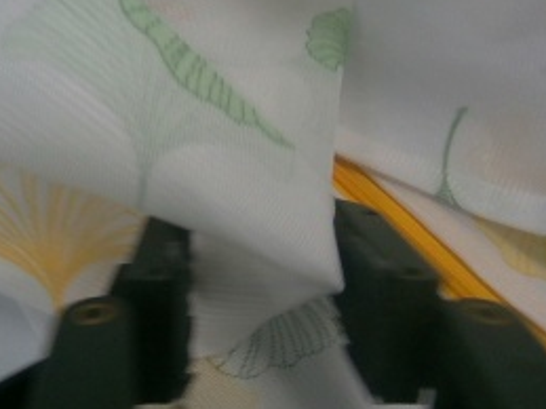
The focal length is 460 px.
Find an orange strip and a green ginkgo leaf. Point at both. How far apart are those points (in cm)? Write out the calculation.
Orange strip: at (359, 186), depth ≈ 11.7 cm
Green ginkgo leaf: at (329, 26), depth ≈ 15.0 cm
Gap across the image ≈ 5.5 cm
Depth gap = 15.0 - 11.7 = 3.3 cm
Straight-line distance = sqrt(gap across the image^2 + depth gap^2) = sqrt(5.5^2 + 3.3^2) = 6.4 cm
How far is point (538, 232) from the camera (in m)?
0.122
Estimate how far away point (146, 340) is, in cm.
7.5
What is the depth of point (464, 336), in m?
0.066
